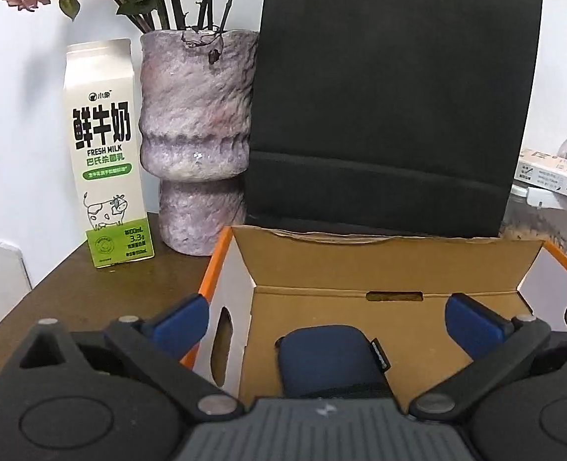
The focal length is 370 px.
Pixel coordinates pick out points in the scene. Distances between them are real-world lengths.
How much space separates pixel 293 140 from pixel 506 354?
0.939 ft

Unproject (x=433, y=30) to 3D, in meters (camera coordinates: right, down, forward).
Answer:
(0.125, -0.170, 0.263)

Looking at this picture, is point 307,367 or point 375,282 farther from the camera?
point 375,282

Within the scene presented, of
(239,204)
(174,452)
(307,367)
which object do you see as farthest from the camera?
(239,204)

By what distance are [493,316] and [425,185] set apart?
0.788ft

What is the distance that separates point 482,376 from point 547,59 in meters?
0.45

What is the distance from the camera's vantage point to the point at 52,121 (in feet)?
1.65

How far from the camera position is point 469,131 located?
0.957 feet

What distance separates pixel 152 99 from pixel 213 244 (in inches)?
6.58

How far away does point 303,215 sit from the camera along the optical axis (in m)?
0.36

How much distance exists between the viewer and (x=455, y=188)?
317 mm

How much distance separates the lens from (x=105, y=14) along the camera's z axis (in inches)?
16.23

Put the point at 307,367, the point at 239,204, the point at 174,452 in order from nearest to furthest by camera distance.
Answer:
the point at 174,452 < the point at 307,367 < the point at 239,204

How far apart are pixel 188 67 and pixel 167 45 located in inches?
1.17

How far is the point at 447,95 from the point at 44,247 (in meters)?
0.73

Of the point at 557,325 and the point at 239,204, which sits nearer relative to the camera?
the point at 557,325

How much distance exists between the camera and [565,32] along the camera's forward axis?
1.009 ft

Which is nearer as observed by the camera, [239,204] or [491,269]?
[491,269]

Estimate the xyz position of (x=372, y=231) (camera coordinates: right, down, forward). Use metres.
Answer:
(0.085, 0.001, 0.348)

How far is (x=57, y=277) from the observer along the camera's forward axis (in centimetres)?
35.5

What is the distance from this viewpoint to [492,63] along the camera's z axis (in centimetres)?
25.8

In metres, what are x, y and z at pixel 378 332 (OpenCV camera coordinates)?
(0.082, 0.091, 0.311)

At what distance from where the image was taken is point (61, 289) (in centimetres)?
33.8
